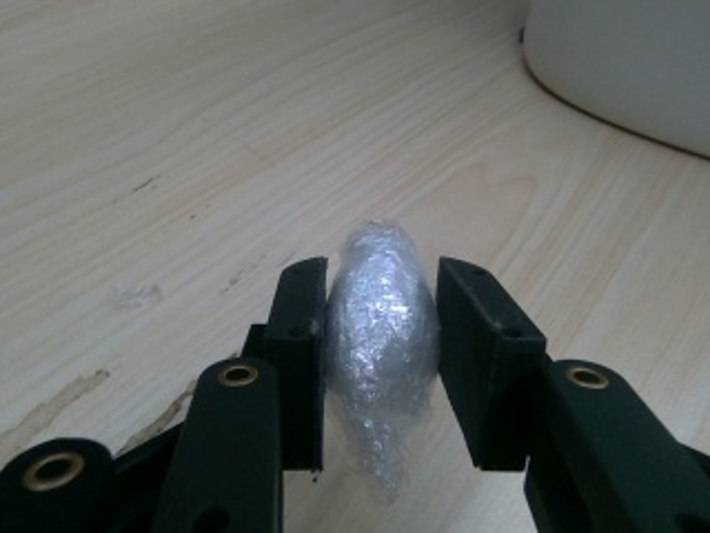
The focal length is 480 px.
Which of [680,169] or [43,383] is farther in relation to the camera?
[680,169]

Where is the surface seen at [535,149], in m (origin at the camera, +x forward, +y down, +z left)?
(0.228, -0.054, -0.084)

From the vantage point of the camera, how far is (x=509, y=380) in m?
0.074

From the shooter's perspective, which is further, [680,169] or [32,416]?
[680,169]

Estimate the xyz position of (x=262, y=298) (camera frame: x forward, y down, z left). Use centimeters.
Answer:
(16.1, 1.1, 3.1)

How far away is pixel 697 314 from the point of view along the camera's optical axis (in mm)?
179

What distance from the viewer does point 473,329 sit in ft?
0.265

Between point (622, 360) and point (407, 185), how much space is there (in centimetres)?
10.2

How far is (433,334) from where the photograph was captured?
3.53 inches

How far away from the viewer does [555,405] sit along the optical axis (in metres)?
0.067

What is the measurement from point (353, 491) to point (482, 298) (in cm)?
7.4

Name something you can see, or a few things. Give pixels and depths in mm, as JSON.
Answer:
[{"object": "wad", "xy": [380, 334], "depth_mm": 81}]

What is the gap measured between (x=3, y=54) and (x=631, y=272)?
0.301 m

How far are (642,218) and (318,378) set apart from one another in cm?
18.8

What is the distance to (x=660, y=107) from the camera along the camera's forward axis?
0.749 ft

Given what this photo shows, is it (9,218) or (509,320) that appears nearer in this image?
(509,320)

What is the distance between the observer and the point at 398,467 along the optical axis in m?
0.077

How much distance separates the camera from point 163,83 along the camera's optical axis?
22.7cm
